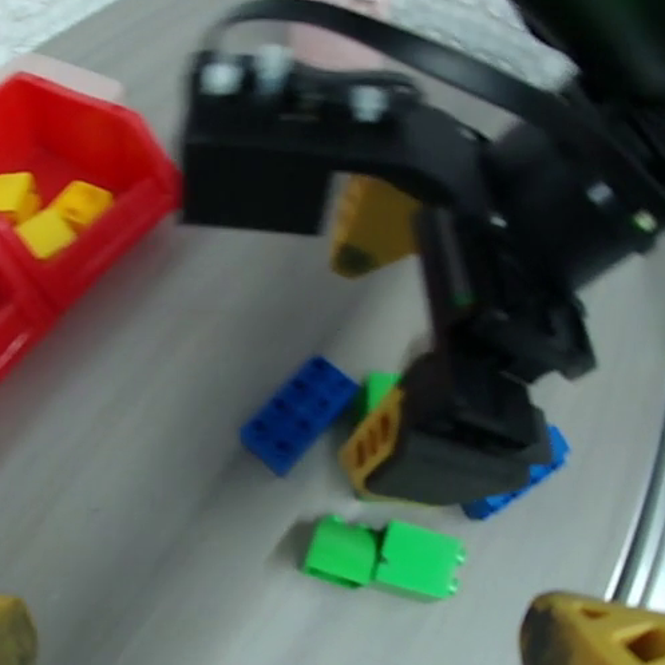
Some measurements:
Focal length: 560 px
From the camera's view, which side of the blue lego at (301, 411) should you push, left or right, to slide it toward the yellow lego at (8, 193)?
Right

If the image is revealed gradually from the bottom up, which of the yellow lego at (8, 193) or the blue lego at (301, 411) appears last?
The yellow lego

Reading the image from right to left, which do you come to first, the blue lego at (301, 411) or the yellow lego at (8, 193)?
The blue lego

